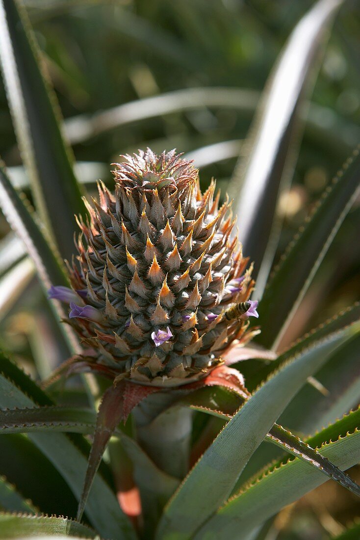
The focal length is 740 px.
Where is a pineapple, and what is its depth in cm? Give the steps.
Position in the image: (159, 275)
Opposite edges: (150, 150), (162, 385)
Apparent size = √((162 − 150)² + (385 − 150)²) = 235 px
Physical size ≈ 11.7 cm
Distance = focal length × physical size ÷ apparent size = 740 × 11.7 ÷ 235 = 36.8 cm
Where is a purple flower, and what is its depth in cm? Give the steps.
Position in the image: (85, 312)
Opposite edges: (70, 308), (102, 317)
Apparent size = √((102 − 70)² + (317 − 308)²) = 33 px
Physical size ≈ 1.6 cm
Distance = focal length × physical size ÷ apparent size = 740 × 1.6 ÷ 33 = 35.9 cm
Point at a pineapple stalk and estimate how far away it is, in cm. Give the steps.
Position in the image: (165, 432)
Opposite edges: (151, 394), (179, 478)
Apparent size = √((179 − 151)² + (478 − 394)²) = 89 px
Physical size ≈ 4.9 cm
Distance = focal length × physical size ÷ apparent size = 740 × 4.9 ÷ 89 = 40.7 cm
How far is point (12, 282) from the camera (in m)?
0.55
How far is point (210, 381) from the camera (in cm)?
37.5
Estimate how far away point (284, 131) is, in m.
0.51
